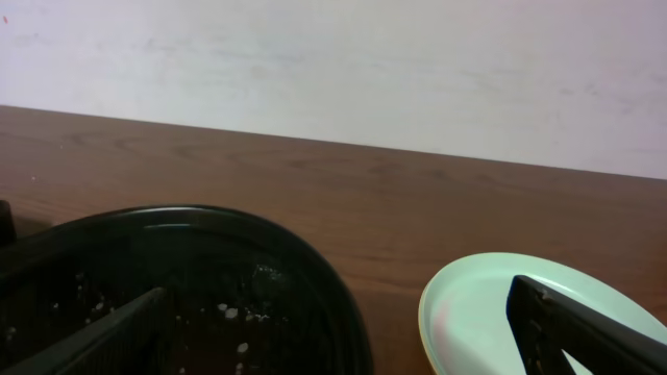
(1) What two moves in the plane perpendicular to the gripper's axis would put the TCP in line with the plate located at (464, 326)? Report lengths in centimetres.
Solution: right 11.2 cm; down 15.4 cm
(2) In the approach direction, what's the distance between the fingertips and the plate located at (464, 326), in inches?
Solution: 5.4 in
